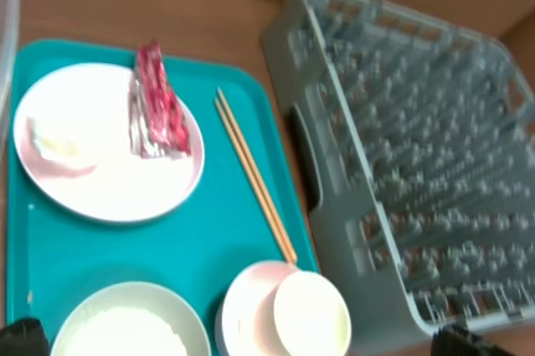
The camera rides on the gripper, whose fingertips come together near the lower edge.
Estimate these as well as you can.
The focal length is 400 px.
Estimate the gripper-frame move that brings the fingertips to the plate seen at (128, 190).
11.3 centimetres to the left; 10.0 centimetres down; 29.5 centimetres forward

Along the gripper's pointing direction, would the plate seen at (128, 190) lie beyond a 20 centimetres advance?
Yep

